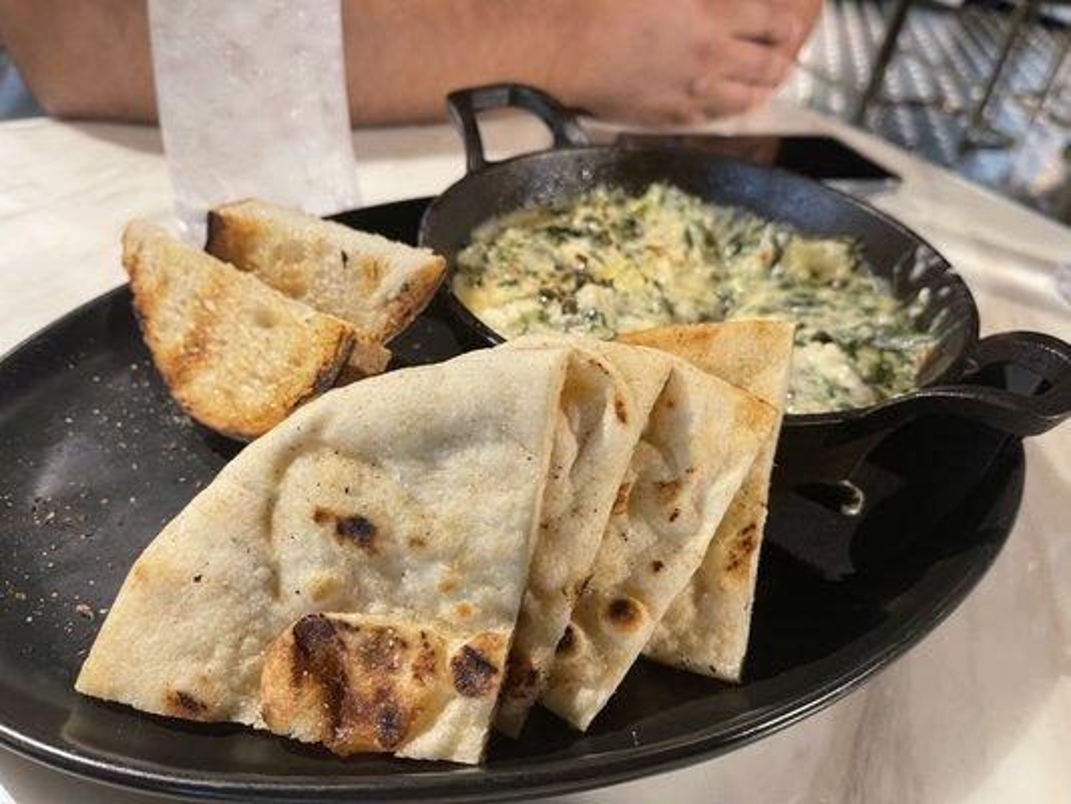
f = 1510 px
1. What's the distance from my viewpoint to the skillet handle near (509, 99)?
49.5 cm
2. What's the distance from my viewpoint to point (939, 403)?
35.7 cm
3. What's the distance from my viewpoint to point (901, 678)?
37.7 cm
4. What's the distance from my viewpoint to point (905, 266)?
45.6 cm
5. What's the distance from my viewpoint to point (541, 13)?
64.3 cm
